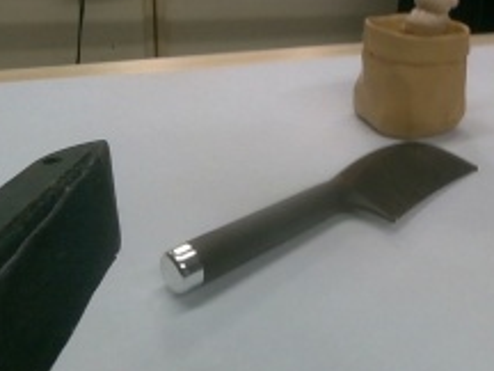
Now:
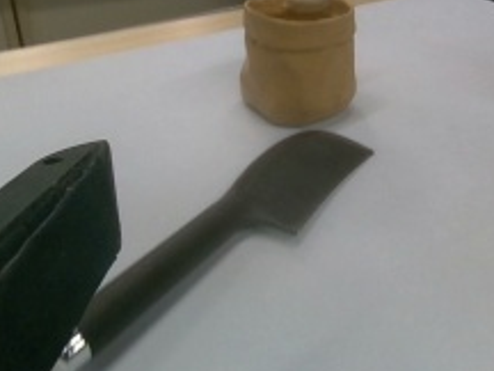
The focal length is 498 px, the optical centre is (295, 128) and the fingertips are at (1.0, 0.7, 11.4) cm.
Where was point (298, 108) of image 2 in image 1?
[406, 120]
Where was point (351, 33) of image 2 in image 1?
[464, 53]
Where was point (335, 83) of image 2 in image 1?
[444, 100]
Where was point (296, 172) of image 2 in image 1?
[399, 172]
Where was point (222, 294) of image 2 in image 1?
[319, 260]
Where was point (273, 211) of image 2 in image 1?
[374, 200]
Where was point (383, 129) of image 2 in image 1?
[489, 150]
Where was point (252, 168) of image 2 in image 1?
[357, 163]
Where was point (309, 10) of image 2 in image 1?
[426, 31]
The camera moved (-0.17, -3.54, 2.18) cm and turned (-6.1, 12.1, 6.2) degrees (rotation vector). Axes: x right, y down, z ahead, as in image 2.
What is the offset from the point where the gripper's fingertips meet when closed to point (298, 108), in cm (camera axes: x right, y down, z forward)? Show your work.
Same point in image 1: (406, 120)
Lens distortion: small
With the camera's turn undone = (406, 120) rotated by (6.1, -12.1, -6.2) degrees = (295, 61)
Shift in y = 61 - 108 = -47 px
Pixels from centre = 61 - 128 = -67 px
Depth = (focal length * move down - pixels from centre * move ahead) / shift = (498 * (-3.54) - (-67) * 2.18) / (-47) = (-1762.92 - (-146.06)) / (-47) = -1616.86 / (-47) = 34.4 cm
Right of the camera = (x - centre x) * depth / focal length = (298 - 295) * 34.4 / 498 = 0.2 cm
Down from the camera = (y - centre y) * depth / focal length = (108 - 128) * 34.4 / 498 = -1.4 cm
Offset = (right, down, depth) - fingertips = (0.2, -1.4, 34.4) - (1.0, 0.7, 11.4) = (-0.8, -2.1, 23.0) cm
Would the fingertips close on that exact spot? no
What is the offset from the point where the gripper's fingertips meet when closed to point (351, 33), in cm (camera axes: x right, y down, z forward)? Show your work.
Same point in image 1: (464, 53)
Lens distortion: small
With the camera's turn undone = (464, 53) rotated by (6.1, -12.1, -6.2) degrees = (344, -10)
Shift in y = -10 - 33 = -43 px
Pixels from centre = -10 - 128 = -138 px
Depth = (focal length * move down - pixels from centre * move ahead) / shift = (498 * (-3.54) - (-138) * 2.18) / (-43) = (-1762.92 - (-300.84)) / (-43) = -1462.08 / (-43) = 34.0 cm
Right of the camera = (x - centre x) * depth / focal length = (351 - 295) * 34.0 / 498 = 3.8 cm
Down from the camera = (y - centre y) * depth / focal length = (33 - 128) * 34.0 / 498 = -6.5 cm
Offset = (right, down, depth) - fingertips = (3.8, -6.5, 34.0) - (1.0, 0.7, 11.4) = (2.8, -7.2, 22.6) cm
Would the fingertips close on that exact spot? no
